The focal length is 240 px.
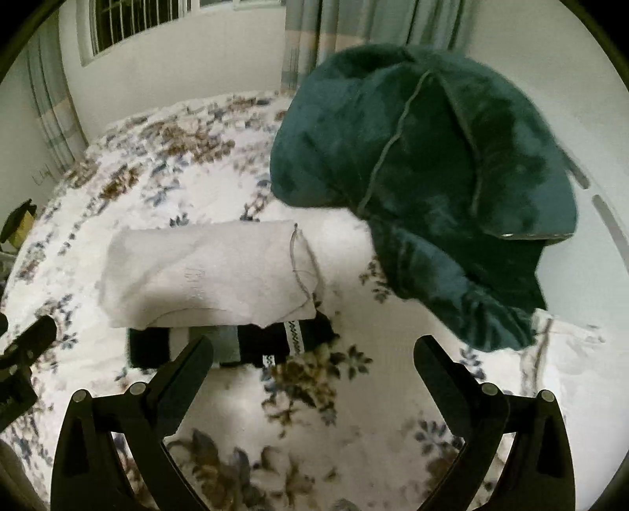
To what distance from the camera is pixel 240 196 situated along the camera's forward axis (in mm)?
504

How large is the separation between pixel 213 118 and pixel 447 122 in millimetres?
762

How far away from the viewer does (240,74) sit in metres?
0.900

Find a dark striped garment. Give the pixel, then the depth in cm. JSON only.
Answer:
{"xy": [252, 346], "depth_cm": 29.1}

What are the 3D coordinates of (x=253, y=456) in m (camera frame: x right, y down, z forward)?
(-0.084, 0.271, 0.260)

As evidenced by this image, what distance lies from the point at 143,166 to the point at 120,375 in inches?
23.52

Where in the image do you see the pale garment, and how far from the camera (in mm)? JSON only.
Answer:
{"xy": [208, 271], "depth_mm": 287}

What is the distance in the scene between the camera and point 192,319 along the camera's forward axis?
0.261m

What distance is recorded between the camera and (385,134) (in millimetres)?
412

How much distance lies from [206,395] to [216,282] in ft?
0.586

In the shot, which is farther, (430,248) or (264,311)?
(430,248)

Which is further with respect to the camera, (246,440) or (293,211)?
(293,211)

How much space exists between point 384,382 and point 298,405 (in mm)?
135

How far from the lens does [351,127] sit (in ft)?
1.385

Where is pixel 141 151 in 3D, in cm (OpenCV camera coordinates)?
(-58.6, -39.7, 60.8)

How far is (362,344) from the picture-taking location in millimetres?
366

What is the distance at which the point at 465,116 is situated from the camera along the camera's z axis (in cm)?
37.5

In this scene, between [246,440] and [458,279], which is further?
[458,279]

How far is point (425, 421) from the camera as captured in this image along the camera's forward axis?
299 millimetres
